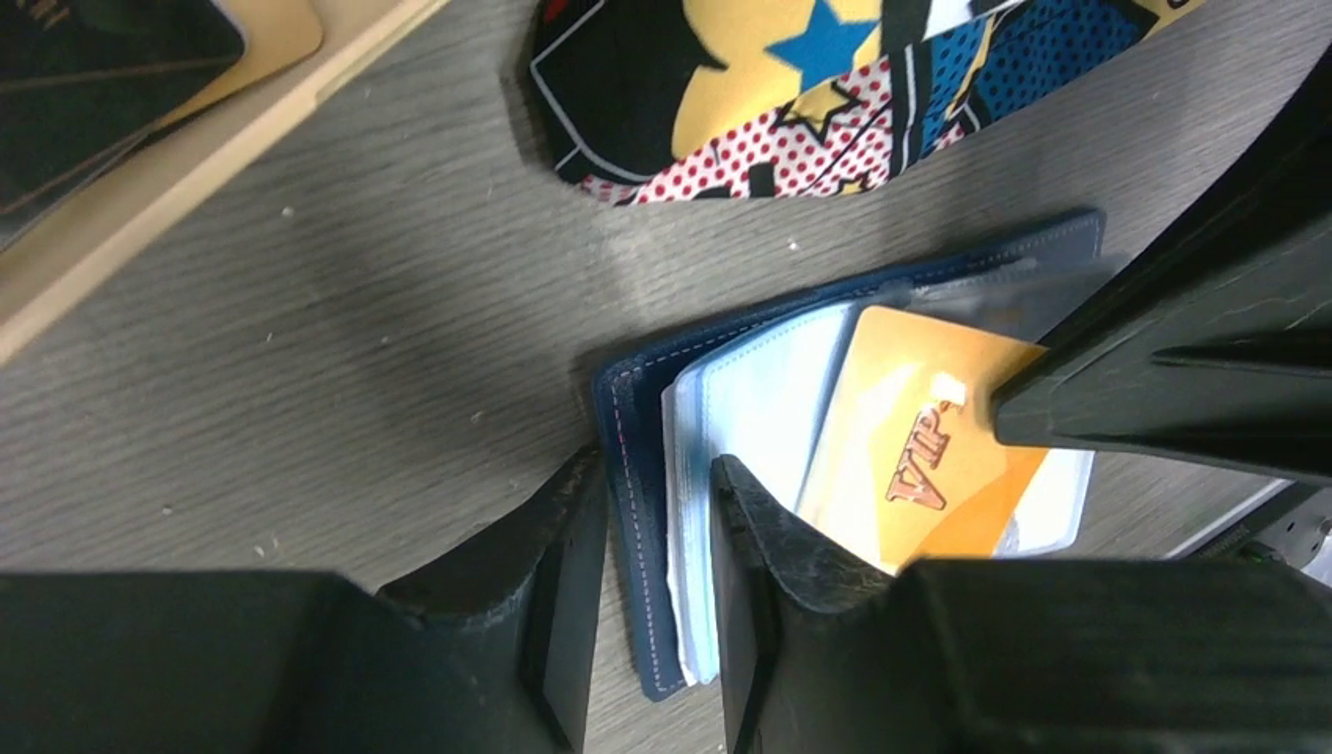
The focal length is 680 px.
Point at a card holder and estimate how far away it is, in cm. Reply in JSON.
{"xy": [630, 380], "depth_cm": 14.4}
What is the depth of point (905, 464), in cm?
17.3
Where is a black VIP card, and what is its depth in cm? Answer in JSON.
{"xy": [104, 58], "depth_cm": 8.2}
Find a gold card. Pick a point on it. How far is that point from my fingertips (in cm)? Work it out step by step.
Where the fingertips would meet: at (654, 462), depth ≈ 14.9 cm
Gold card: at (913, 490), depth ≈ 17.7 cm
Forward = object depth − fingertip depth = 17.7 − 14.9 = 2.8 cm
Right of the fingertips ≈ 6.7 cm
Down from the fingertips ≈ 1.1 cm
Distance = √(forward² + right² + down²) = √(2.8² + 6.7² + 1.1²) = 7.3 cm
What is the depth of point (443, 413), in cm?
13.1
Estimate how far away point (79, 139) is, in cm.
8.4
